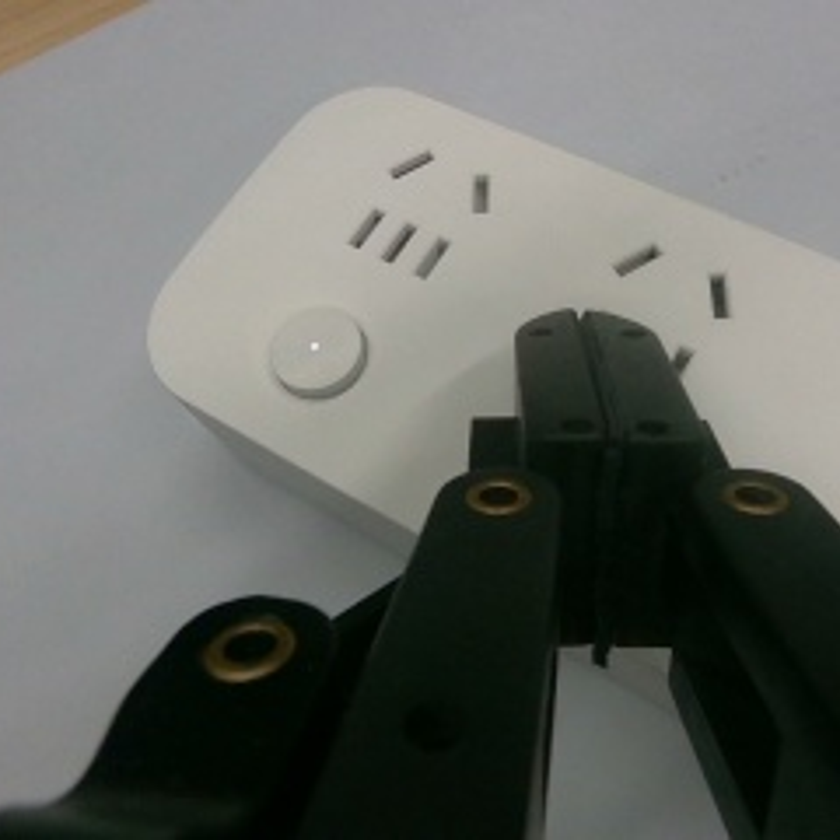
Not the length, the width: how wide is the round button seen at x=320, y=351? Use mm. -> 15 mm
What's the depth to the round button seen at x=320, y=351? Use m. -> 0.119 m
